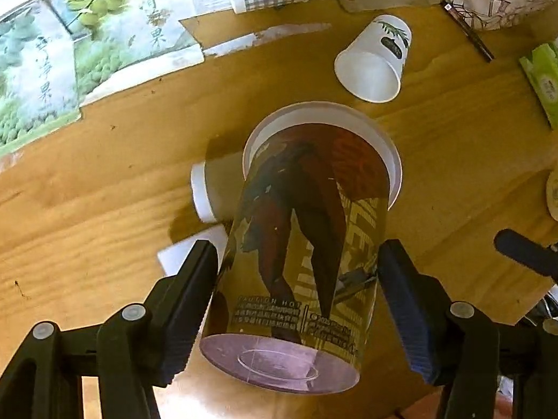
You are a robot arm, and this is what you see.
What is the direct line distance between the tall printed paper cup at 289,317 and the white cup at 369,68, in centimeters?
27.9 centimeters
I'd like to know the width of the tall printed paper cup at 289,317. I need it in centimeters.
5.4 centimeters
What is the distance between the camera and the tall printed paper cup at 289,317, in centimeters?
8.9 centimeters
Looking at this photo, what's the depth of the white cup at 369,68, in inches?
12.5 inches
